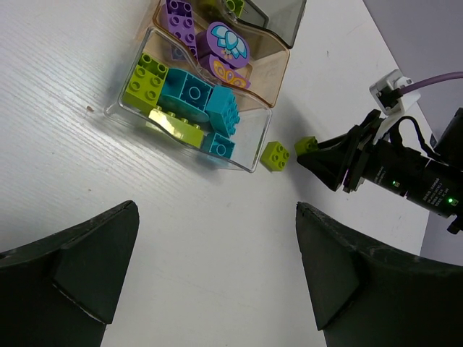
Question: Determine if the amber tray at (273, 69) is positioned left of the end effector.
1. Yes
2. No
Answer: 2

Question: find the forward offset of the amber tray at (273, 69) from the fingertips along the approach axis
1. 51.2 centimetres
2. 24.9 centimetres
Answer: 2

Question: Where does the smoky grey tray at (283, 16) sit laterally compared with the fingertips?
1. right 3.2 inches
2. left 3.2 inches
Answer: 1

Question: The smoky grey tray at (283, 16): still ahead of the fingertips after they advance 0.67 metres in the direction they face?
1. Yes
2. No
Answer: 2

